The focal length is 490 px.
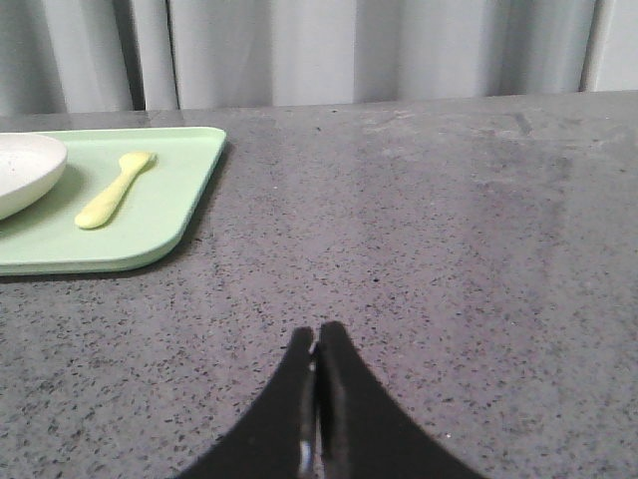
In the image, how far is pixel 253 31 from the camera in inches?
23.83

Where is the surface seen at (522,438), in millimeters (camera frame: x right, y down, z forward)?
(77, 78, 185)

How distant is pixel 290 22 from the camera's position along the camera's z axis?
0.599 m

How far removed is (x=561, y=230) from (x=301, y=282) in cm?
17.7

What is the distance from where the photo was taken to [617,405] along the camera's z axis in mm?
197

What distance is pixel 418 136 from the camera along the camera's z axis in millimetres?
509

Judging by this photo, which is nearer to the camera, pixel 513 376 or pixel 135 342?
pixel 513 376

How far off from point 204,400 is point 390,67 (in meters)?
0.522

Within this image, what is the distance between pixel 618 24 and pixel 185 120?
1.757 ft

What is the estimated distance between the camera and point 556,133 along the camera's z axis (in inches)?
19.67

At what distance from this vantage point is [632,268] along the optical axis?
0.921ft

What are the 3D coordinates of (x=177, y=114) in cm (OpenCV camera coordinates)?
(-17.4, -14.3, 62.0)

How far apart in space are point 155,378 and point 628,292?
242 millimetres

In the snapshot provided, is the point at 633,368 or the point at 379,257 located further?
the point at 379,257

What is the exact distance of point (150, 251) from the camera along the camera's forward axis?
28.9 cm

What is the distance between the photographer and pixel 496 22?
1.983ft

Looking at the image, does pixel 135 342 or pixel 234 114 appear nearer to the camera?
pixel 135 342

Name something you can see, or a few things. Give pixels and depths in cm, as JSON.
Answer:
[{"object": "tray", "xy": [159, 215], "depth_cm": 35.9}, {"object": "fork", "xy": [112, 190], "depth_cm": 39.3}]
